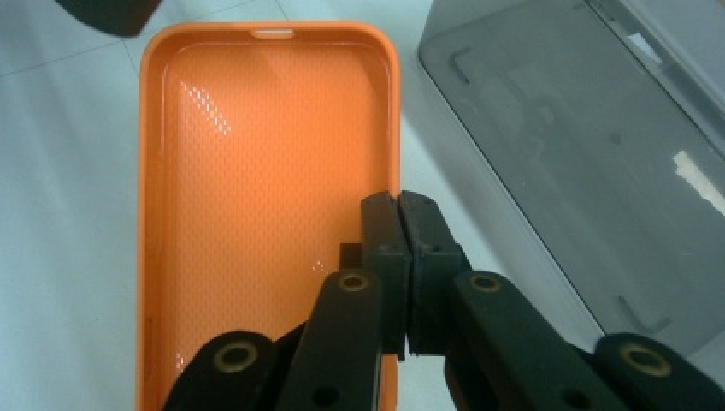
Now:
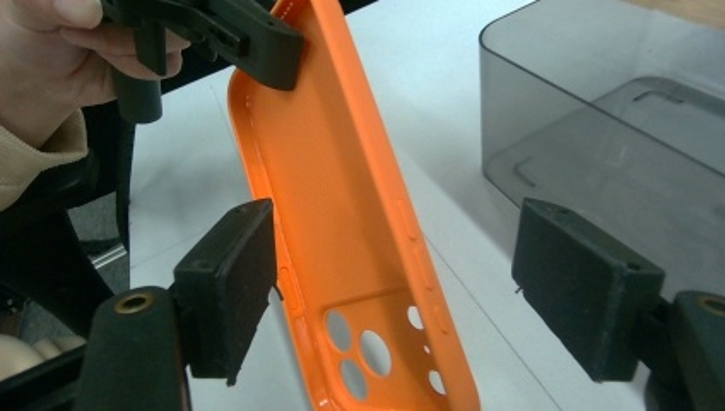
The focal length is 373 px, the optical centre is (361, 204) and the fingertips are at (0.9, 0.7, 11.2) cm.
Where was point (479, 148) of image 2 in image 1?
[422, 27]
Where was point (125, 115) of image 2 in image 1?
out of view
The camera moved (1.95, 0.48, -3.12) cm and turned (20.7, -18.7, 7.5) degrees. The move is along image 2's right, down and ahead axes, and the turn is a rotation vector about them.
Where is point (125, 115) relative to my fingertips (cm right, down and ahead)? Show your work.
In image 1: out of view, so can't triangulate
Depth ≈ 22.0 cm
Right of the camera ≈ -14.1 cm
Down from the camera ≈ -5.3 cm
From the fingertips = (right, down, depth) − fingertips = (-14.1, -5.3, 22.0) − (0.9, 0.7, 11.2) = (-15.0, -6.0, 10.8) cm
Would closing now pinch that exact spot? no
